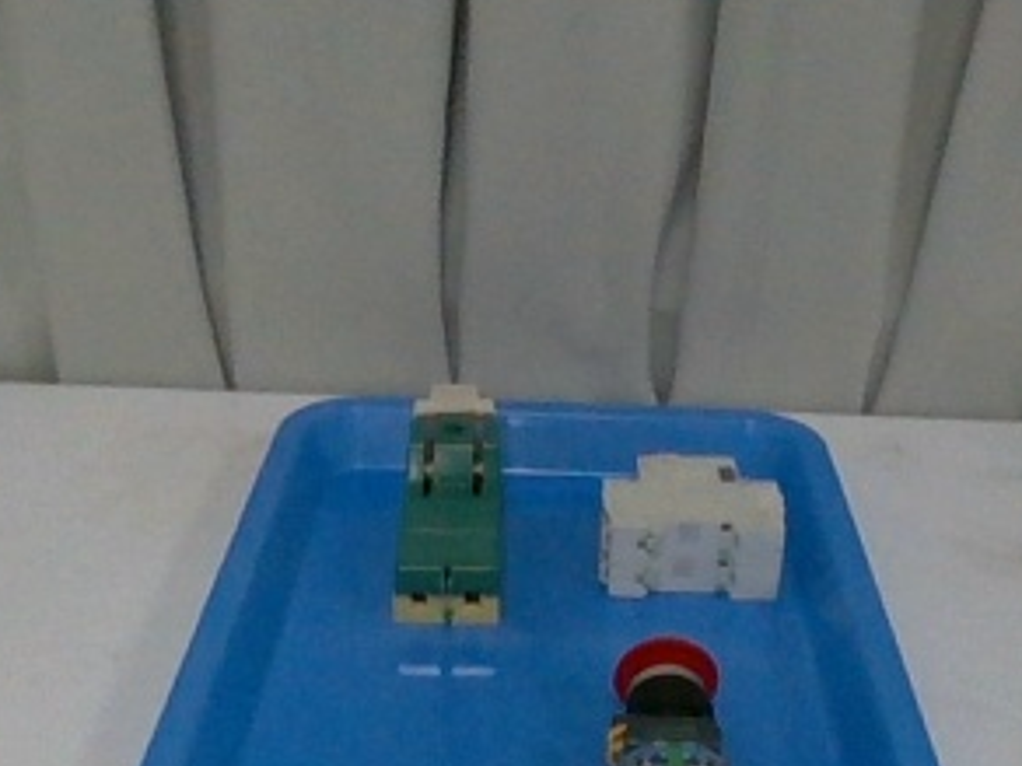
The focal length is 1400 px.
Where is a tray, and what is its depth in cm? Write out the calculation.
Position in the image: (334, 753)
Edge pixels: (199, 632), (905, 667)
Apparent size = sqrt((905 - 199)**2 + (667 - 632)**2) = 707 px
Real size ~ 25.9 cm
Distance from the camera = focal length * real size / apparent size = 1400 * 25.9 / 707 = 51.3 cm
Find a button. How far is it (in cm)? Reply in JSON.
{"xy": [673, 746], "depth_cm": 46.4}
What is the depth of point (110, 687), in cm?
54.2
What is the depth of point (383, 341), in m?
0.739
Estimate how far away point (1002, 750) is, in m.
0.518
